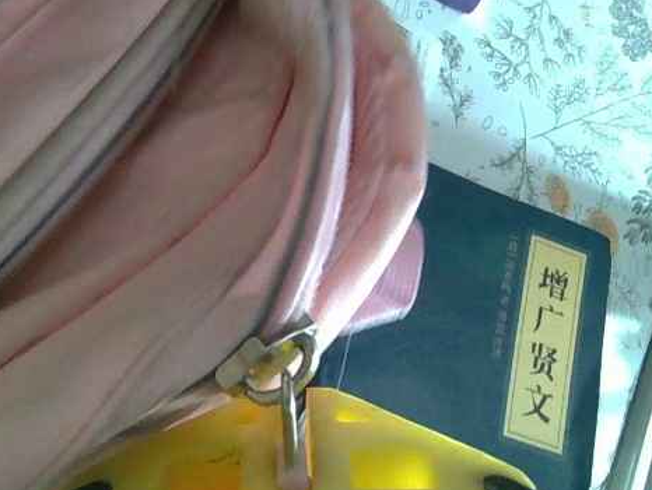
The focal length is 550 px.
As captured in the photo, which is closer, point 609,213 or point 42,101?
point 42,101

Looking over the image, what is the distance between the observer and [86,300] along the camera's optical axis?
0.243 feet

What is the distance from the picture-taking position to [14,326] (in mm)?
70

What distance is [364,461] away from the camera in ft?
0.24

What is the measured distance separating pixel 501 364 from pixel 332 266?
0.564ft

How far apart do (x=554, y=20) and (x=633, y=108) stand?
8.0cm

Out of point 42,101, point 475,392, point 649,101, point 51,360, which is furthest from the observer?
point 649,101

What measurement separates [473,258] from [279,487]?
0.639ft

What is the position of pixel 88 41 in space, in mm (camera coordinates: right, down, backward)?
(-45, -39, -99)

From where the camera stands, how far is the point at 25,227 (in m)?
0.09

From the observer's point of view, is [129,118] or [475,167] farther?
[475,167]

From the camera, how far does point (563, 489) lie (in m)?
0.24

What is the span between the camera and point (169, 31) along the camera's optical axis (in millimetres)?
109

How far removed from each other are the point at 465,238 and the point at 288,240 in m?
0.18

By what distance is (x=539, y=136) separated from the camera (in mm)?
314

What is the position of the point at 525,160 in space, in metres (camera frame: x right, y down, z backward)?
(0.109, -0.047, -0.304)

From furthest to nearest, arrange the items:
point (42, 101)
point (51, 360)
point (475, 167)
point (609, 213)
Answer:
point (609, 213) > point (475, 167) > point (42, 101) > point (51, 360)

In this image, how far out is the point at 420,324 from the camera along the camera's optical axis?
229 mm

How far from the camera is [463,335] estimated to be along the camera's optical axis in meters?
0.24

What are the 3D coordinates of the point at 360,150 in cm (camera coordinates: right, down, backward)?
(0.6, -1.8, -10.4)

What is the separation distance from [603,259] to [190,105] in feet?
0.75

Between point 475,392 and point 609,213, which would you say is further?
point 609,213

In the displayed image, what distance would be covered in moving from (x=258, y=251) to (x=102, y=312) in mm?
23
